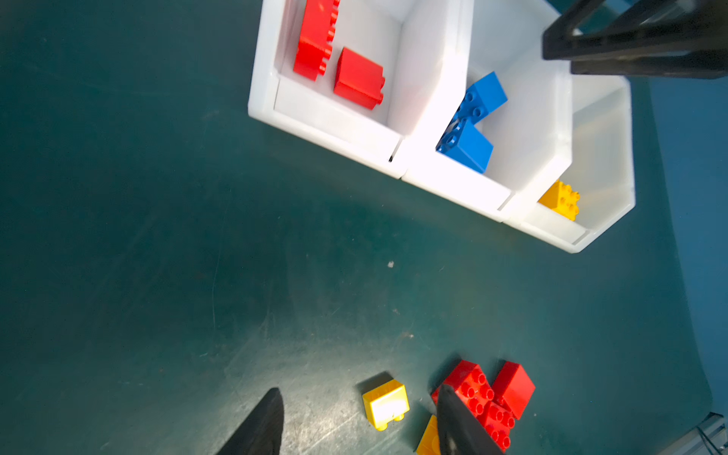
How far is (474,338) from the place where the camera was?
25.0cm

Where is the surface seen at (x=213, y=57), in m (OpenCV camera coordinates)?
(-0.109, -0.123, 0.187)

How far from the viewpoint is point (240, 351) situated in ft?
0.560

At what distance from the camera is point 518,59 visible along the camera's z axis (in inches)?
10.78

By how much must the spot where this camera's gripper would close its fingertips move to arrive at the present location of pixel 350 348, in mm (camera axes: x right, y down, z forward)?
(-9, 32, 105)

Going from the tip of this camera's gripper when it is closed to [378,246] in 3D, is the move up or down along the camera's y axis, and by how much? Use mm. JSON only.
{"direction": "up", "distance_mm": 42}

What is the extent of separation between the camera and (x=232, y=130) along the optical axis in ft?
0.610

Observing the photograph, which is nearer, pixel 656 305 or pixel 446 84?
pixel 446 84

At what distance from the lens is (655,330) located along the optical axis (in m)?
0.390

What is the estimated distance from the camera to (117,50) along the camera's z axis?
0.541ft

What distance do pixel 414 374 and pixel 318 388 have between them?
8.4 centimetres

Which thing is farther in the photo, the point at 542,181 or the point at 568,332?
the point at 568,332

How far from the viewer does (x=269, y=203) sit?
19.0 cm

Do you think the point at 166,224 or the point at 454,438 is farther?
the point at 166,224

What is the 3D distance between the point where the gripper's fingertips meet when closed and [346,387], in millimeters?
116

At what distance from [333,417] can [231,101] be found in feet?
0.760

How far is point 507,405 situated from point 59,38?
16.69 inches

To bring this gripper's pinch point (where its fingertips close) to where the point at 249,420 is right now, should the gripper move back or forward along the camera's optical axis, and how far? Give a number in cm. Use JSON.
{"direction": "back", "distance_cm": 2.1}

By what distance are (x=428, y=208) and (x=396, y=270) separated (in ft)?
0.220

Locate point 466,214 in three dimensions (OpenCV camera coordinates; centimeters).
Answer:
(11.0, -2.1, 26.5)

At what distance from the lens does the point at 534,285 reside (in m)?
0.294

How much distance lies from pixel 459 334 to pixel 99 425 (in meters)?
0.260

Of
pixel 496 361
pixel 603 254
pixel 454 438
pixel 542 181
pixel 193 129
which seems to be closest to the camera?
pixel 454 438

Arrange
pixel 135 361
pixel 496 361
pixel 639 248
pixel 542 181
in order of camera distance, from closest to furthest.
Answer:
pixel 135 361 < pixel 542 181 < pixel 496 361 < pixel 639 248

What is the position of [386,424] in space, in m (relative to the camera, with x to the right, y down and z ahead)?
(0.019, 0.134, 0.193)

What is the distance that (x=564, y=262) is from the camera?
0.321m

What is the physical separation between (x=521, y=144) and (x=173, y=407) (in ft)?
1.087
